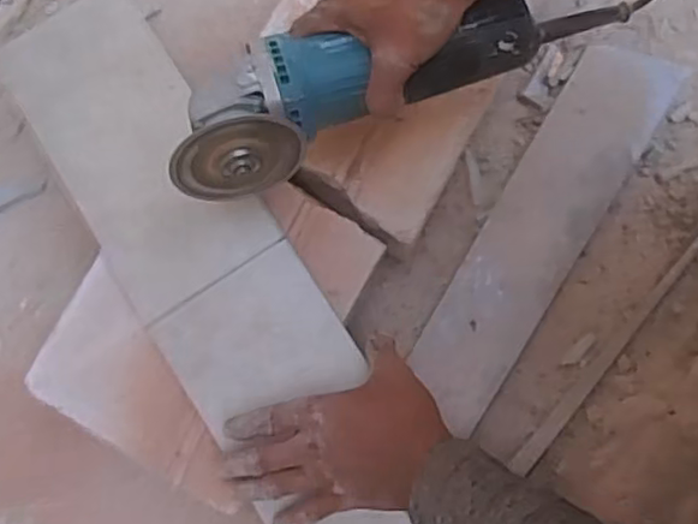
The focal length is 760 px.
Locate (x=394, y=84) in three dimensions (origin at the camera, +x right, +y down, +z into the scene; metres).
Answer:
(0.029, -0.114, 0.477)

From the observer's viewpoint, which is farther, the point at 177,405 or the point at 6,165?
the point at 6,165

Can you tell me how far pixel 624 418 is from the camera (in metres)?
0.636

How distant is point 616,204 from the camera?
669mm

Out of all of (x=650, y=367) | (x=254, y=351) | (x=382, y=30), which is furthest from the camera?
(x=650, y=367)

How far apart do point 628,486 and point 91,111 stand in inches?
20.31

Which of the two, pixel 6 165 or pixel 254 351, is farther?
pixel 6 165

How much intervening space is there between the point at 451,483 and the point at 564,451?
0.236 m

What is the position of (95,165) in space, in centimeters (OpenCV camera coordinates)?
(-20.8, -8.0, 61.4)

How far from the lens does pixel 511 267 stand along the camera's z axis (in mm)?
659

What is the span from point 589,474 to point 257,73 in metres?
0.411

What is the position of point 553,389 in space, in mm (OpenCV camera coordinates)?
(173, 107, 653)

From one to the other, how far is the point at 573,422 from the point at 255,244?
303 mm

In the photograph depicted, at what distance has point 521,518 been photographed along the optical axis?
400 mm

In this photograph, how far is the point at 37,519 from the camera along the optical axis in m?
0.652

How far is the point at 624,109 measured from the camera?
674 mm

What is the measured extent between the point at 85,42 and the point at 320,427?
368mm

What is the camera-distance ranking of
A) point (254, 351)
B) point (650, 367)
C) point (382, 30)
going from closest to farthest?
point (382, 30) → point (254, 351) → point (650, 367)

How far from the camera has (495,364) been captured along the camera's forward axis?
2.108 feet

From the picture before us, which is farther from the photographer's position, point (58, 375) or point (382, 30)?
point (58, 375)

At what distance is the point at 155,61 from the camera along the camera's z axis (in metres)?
0.619

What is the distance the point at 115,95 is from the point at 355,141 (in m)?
0.201

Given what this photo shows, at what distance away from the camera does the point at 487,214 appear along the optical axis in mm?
675
